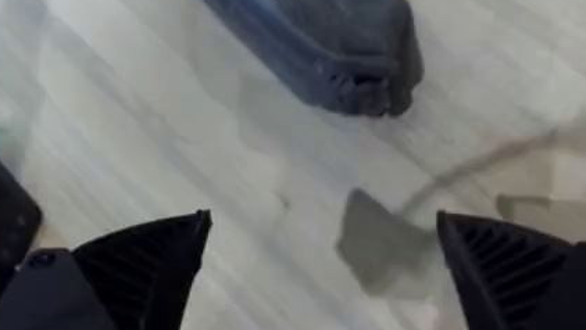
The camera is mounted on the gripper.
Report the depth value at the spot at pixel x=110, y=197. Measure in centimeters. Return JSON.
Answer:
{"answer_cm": 41.9}
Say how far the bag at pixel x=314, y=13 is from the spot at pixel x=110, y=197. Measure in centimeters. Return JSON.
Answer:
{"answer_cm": 26.0}
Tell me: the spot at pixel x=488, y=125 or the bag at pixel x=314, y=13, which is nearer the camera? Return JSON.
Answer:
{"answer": "bag at pixel x=314, y=13"}
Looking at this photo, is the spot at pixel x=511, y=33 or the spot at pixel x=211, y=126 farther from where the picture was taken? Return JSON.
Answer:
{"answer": "spot at pixel x=211, y=126"}
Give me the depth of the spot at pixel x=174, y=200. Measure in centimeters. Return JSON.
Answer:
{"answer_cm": 38.6}
